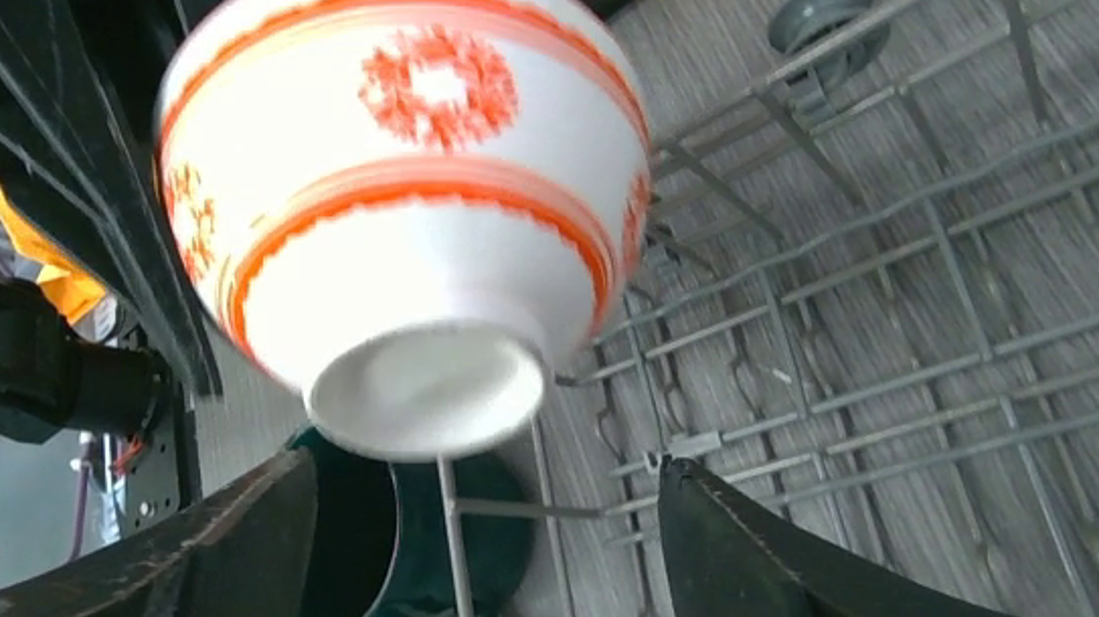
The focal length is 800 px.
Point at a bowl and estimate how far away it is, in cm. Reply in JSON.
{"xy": [401, 130], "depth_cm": 13.1}
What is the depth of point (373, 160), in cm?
13.2
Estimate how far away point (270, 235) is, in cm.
13.9
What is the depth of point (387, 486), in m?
0.376
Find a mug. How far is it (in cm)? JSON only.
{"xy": [375, 539], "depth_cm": 37.8}
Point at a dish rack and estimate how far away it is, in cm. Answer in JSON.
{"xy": [909, 363], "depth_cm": 26.3}
